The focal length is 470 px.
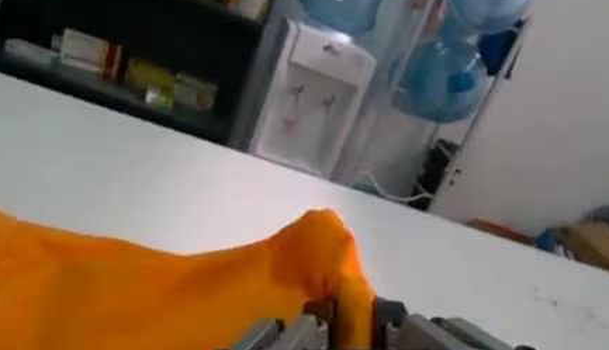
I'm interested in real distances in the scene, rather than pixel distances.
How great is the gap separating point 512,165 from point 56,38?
1858 millimetres

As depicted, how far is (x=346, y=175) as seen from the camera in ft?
6.246

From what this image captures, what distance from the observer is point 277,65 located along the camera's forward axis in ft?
4.666

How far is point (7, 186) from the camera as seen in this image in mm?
357

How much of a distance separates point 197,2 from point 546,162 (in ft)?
5.290

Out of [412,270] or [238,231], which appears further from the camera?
[412,270]

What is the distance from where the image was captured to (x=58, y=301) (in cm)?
26.2

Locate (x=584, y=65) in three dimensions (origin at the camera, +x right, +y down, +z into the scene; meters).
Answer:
(1.167, -0.456, 1.883)

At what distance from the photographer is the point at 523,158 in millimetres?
2038

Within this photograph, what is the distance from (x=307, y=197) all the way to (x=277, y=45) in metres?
1.054

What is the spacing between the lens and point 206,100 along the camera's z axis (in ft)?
5.590

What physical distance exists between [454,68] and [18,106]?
126.6 cm

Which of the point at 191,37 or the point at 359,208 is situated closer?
the point at 359,208

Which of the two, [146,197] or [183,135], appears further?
[183,135]

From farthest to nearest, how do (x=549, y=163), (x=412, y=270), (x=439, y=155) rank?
(x=549, y=163)
(x=439, y=155)
(x=412, y=270)

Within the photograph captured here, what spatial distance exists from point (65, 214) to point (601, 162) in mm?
2324

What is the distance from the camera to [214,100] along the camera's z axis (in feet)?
5.760

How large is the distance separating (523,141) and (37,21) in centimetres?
194.5

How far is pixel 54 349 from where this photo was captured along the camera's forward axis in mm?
237

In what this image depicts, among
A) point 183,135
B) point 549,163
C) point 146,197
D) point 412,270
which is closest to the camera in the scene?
point 146,197

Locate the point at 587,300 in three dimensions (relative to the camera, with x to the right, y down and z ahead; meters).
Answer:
(0.366, 0.162, 0.568)

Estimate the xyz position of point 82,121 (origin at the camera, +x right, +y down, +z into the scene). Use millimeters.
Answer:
(-228, -54, 494)

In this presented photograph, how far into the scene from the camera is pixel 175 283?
27.9 centimetres
